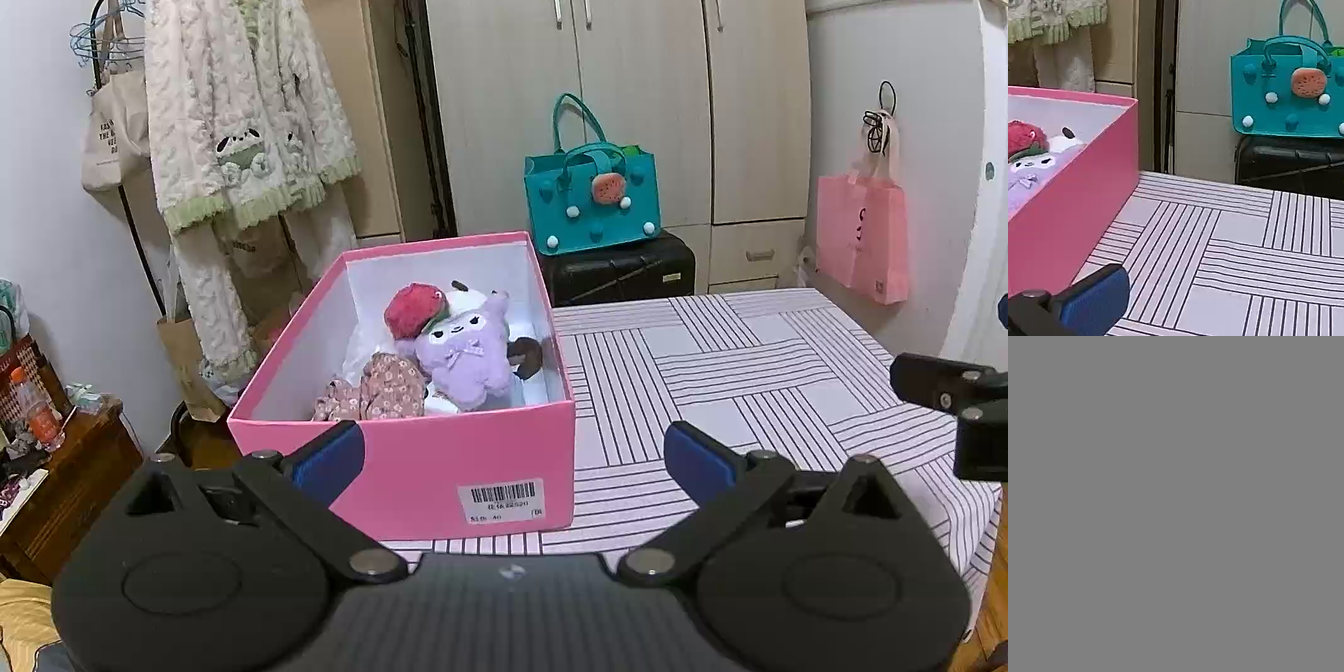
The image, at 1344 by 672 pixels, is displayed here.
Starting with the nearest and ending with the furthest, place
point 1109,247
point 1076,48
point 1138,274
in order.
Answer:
point 1138,274
point 1109,247
point 1076,48

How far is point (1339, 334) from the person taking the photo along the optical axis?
1.073 feet

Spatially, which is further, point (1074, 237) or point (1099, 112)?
point (1099, 112)

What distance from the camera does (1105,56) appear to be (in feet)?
4.476

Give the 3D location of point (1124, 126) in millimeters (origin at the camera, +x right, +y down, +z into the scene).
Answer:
(-55, -44, 479)

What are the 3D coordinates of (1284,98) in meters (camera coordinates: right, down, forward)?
(0.239, -0.156, 0.978)

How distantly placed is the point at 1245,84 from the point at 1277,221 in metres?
0.559

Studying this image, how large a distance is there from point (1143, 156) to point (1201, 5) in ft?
1.910

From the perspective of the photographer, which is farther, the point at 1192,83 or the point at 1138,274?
the point at 1192,83

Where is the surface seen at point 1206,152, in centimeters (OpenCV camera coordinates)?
(8.7, -4.4, 127.1)

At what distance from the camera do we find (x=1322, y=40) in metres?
1.061

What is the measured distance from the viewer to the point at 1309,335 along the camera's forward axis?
0.329 meters

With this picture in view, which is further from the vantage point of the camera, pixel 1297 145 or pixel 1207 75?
pixel 1207 75

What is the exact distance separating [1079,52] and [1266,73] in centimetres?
61.7

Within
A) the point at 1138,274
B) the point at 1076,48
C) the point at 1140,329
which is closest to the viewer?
the point at 1140,329

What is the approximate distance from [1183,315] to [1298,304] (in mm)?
99

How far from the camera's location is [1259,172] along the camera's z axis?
3.320ft

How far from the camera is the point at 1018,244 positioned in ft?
0.972

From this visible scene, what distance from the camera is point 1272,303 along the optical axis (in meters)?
0.366

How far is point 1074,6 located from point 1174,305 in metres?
0.986

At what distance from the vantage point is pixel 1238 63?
3.161 feet

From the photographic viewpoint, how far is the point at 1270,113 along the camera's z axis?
39.44 inches

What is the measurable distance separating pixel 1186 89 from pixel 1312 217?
0.776 metres
